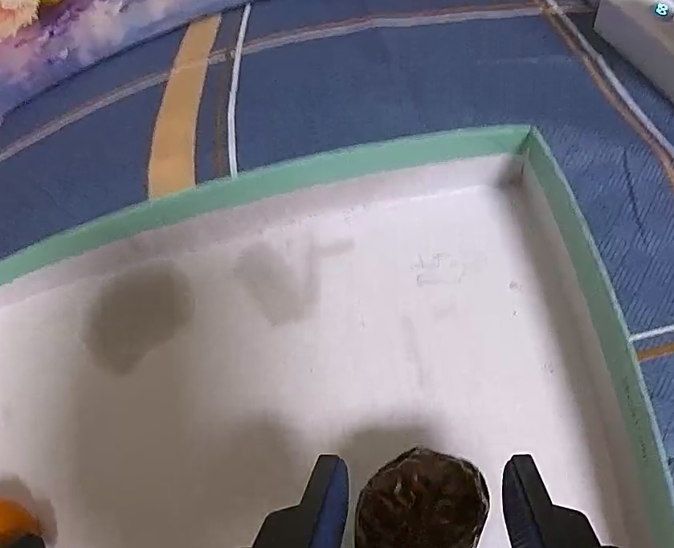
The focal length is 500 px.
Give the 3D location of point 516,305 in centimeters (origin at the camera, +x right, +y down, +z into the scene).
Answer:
(6.5, 1.1, 17.1)

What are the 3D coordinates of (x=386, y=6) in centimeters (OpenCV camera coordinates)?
(2.5, -17.7, 28.8)

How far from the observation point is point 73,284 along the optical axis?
0.22 metres

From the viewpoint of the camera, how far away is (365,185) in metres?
0.20

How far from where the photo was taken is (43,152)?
28.9 cm

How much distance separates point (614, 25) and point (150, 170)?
272mm

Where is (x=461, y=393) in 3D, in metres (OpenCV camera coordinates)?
(0.042, 0.040, 0.159)

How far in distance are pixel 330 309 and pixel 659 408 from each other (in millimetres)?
128

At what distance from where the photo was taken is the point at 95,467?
0.570ft

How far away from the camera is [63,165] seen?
0.27m

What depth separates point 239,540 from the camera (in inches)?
5.88

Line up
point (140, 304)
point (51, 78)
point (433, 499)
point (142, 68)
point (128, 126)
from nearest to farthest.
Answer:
point (433, 499) → point (140, 304) → point (128, 126) → point (142, 68) → point (51, 78)

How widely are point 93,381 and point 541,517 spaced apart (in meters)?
0.18

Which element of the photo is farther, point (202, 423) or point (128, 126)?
point (128, 126)

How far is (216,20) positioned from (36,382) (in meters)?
0.27

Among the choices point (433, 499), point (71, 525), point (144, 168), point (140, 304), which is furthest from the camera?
point (144, 168)

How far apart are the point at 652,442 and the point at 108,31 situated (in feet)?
1.38

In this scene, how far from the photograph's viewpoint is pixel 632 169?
18.8 centimetres

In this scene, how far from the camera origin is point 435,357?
167 millimetres

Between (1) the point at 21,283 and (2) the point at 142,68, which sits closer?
(1) the point at 21,283

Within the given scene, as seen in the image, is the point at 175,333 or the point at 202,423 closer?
the point at 202,423

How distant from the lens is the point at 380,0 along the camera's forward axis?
294mm

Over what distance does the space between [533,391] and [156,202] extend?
6.46 inches
